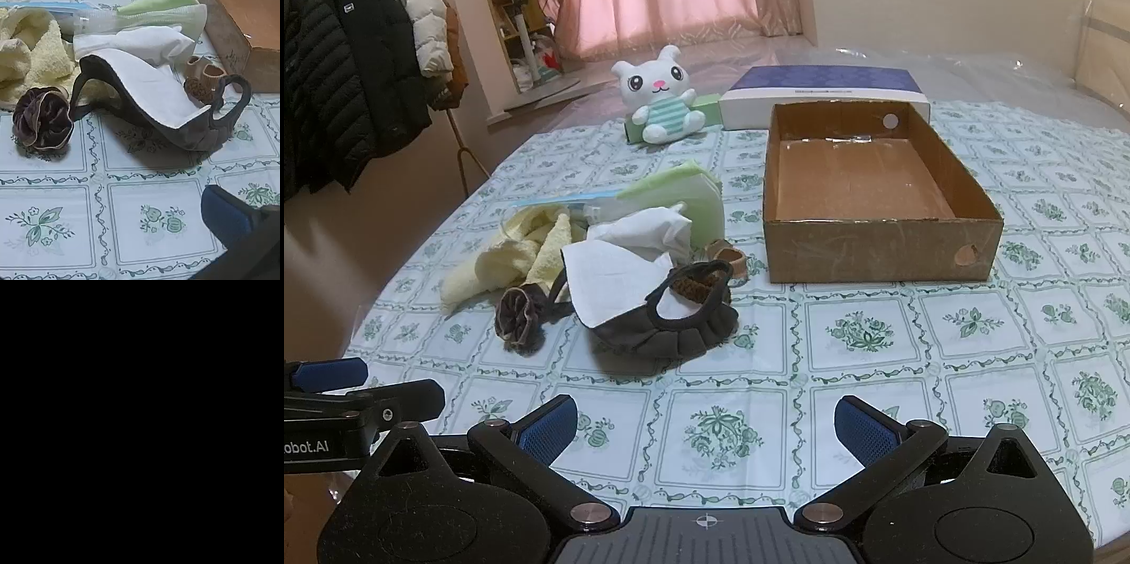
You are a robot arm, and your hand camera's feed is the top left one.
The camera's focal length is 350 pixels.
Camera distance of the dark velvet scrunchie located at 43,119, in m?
Around 0.296 m.
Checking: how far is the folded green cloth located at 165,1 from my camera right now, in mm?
Approximately 368 mm.
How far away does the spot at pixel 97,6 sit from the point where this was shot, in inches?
Estimated at 20.1 in.
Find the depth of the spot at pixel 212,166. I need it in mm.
The depth is 336 mm.
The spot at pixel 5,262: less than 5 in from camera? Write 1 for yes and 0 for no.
0
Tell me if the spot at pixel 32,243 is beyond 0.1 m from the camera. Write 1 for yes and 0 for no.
1
